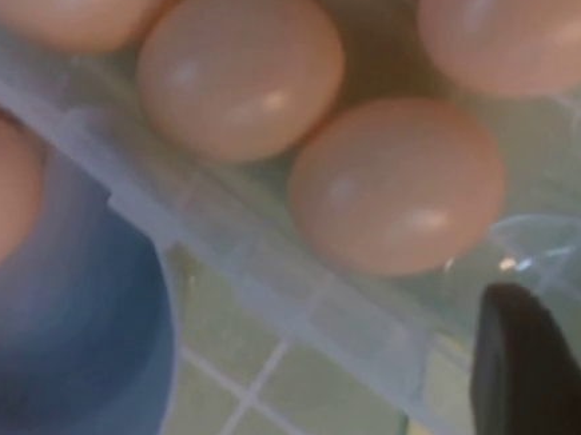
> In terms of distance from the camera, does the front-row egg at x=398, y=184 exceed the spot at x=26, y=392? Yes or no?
No.
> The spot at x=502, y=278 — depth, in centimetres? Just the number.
22.4
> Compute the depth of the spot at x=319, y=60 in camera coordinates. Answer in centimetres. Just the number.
18.9
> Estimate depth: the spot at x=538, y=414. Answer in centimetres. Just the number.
9.0
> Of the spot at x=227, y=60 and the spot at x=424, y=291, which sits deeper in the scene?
spot at x=424, y=291
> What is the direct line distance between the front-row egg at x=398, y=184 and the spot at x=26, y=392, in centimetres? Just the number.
13.6
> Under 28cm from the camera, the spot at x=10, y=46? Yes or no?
Yes.
